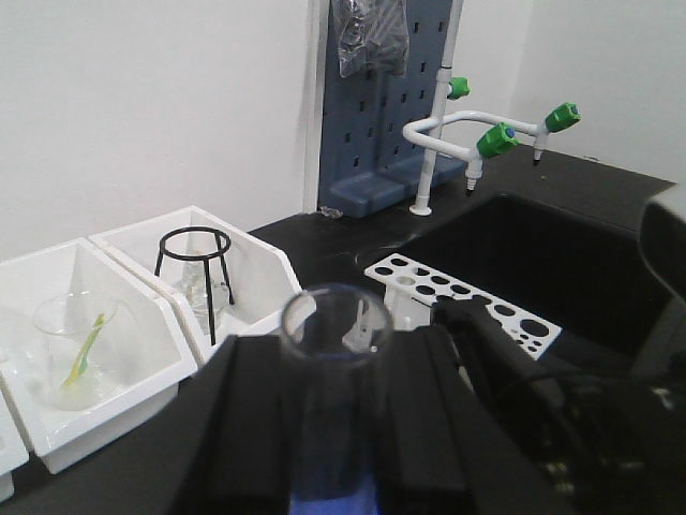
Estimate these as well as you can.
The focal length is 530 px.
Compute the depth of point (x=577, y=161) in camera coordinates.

1468 mm

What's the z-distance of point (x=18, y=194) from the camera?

623 mm

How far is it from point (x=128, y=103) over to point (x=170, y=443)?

685 mm

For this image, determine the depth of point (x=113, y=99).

667 mm

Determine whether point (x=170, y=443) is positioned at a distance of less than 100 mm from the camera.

yes

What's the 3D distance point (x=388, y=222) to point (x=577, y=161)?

754 mm

